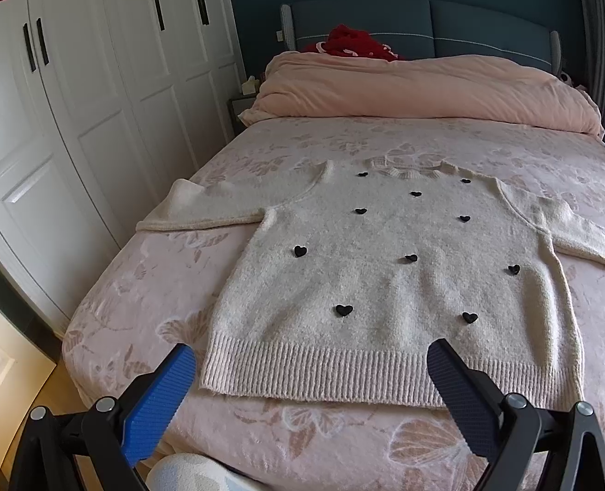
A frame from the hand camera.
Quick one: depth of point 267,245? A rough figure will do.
0.45 m
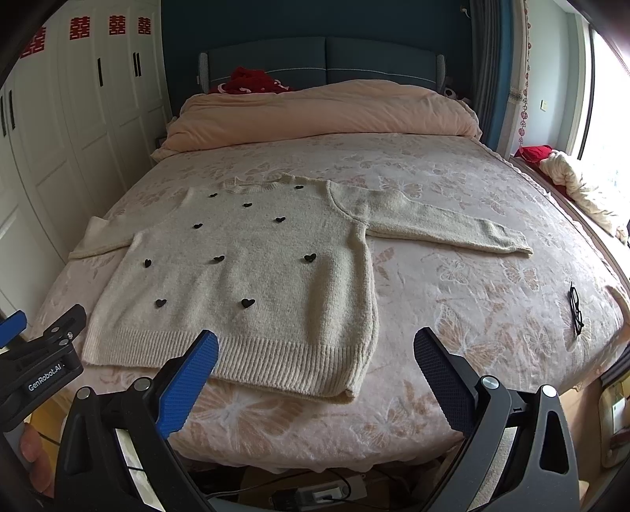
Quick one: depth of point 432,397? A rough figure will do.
0.23 m
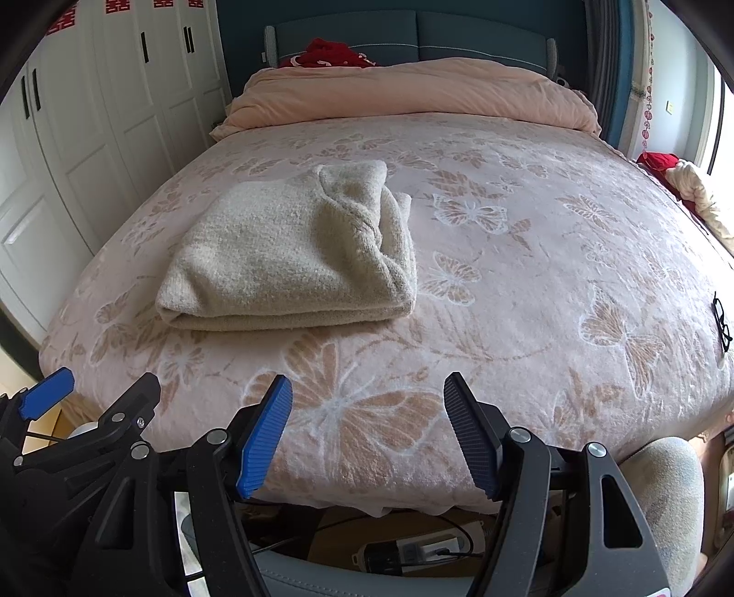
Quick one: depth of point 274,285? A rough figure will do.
0.23 m
